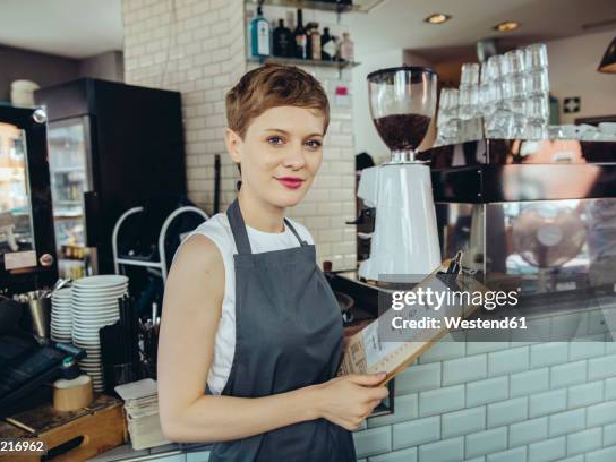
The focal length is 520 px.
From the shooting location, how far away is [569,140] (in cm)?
190

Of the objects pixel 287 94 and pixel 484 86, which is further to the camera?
pixel 484 86

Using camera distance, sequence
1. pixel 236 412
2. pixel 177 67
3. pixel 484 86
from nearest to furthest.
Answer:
1. pixel 236 412
2. pixel 484 86
3. pixel 177 67

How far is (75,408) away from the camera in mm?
1326

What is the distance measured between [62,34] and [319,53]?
4.49 meters

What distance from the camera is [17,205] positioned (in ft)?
10.2

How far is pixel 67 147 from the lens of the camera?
4828mm

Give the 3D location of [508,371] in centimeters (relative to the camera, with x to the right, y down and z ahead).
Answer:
(67, 47, 171)

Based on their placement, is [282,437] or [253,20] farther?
[253,20]

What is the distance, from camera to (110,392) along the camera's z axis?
4.71 ft

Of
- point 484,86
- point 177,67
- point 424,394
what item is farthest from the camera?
point 177,67

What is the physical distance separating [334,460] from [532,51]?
4.95 feet

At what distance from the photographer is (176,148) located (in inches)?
164

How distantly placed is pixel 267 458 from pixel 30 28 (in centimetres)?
675

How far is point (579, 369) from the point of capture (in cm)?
179

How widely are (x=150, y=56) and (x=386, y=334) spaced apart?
13.5 feet

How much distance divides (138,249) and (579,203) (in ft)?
9.10

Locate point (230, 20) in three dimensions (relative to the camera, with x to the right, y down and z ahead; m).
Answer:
(-0.56, -1.52, 3.76)

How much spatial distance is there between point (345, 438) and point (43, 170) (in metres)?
1.92

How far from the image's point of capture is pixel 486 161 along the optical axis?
177 centimetres

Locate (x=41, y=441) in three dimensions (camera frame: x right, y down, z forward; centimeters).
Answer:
(-61, 48, 119)

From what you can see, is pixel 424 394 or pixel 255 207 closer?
pixel 255 207

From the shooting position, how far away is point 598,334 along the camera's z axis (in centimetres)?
178
